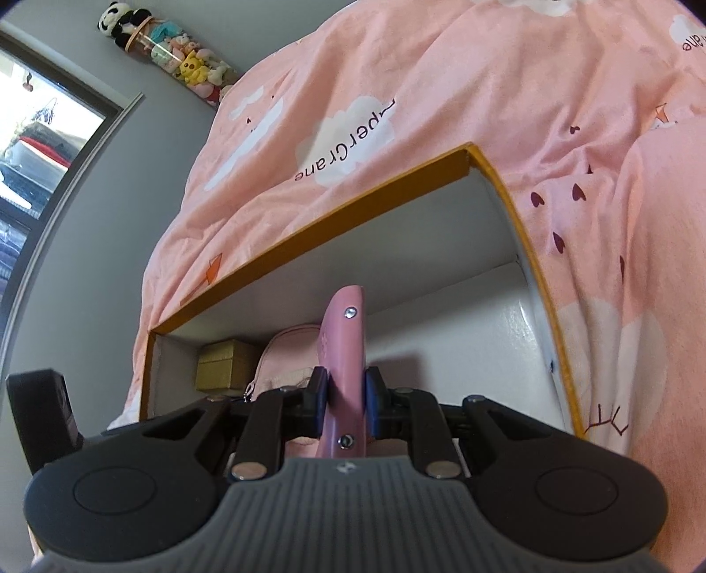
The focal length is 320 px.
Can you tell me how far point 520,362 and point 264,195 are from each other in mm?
363

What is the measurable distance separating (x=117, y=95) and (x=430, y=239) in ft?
6.577

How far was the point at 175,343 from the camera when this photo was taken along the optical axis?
0.938 feet

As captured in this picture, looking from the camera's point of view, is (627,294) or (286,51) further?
(286,51)

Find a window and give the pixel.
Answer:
[40, 145]

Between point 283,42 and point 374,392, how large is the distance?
2063 millimetres

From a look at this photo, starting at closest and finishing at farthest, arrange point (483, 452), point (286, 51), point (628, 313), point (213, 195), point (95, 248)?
1. point (483, 452)
2. point (628, 313)
3. point (213, 195)
4. point (286, 51)
5. point (95, 248)

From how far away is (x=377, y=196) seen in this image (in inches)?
5.93

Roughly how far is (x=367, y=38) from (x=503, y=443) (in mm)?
435

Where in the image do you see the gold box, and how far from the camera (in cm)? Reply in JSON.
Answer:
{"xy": [224, 364], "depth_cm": 26.8}

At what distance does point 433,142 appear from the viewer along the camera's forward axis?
27.4 cm

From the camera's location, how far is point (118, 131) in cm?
124.2

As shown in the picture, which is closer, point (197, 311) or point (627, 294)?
point (627, 294)

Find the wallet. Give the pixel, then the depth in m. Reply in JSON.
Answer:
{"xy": [344, 353], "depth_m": 0.138}

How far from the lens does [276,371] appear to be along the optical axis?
0.257 metres

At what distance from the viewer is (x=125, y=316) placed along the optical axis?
1220mm

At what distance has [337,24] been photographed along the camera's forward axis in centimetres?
32.7

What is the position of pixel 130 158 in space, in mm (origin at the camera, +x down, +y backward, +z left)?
(-703, -1299, 1093)

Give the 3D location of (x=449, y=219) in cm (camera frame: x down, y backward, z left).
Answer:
(-4.1, -16.6, -5.4)

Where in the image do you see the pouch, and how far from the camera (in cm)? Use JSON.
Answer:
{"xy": [288, 353], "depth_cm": 25.9}

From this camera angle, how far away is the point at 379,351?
0.250 metres
